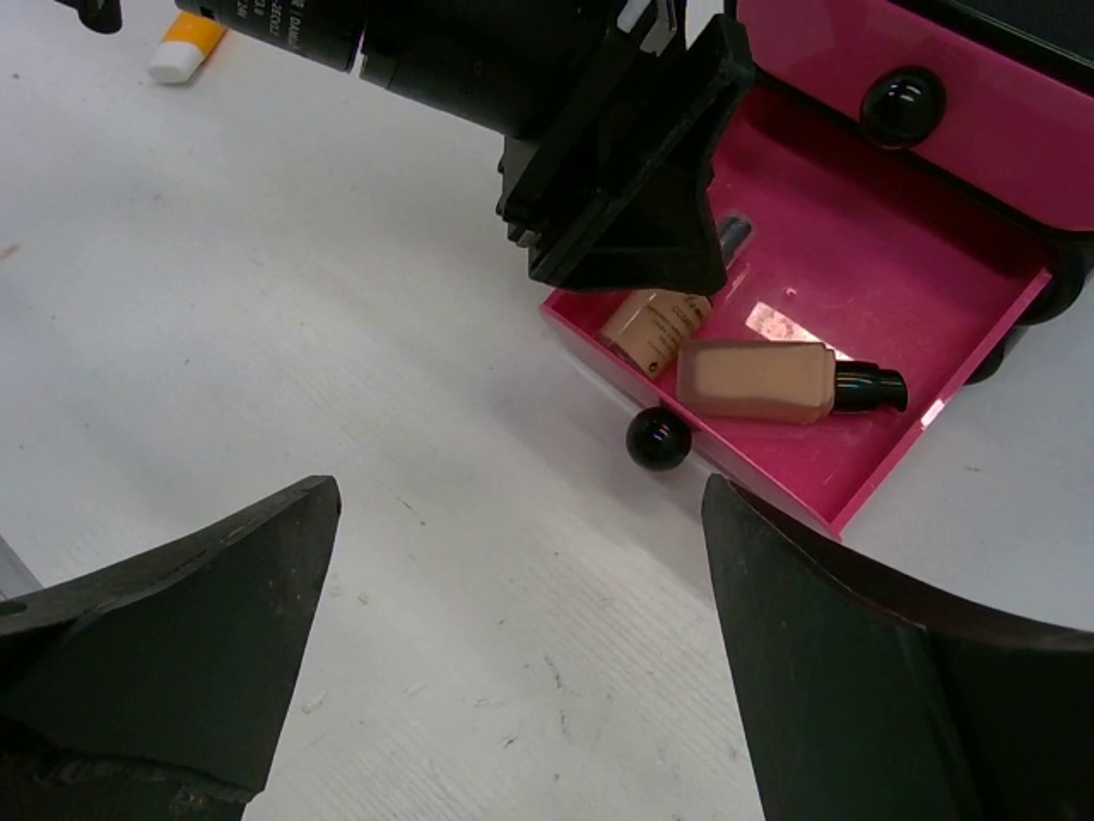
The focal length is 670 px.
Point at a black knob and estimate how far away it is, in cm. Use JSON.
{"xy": [901, 112], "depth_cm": 25.5}
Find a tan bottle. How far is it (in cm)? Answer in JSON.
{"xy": [735, 380], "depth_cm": 30.2}
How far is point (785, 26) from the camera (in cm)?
28.5
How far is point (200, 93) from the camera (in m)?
0.508
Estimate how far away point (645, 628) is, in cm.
32.5
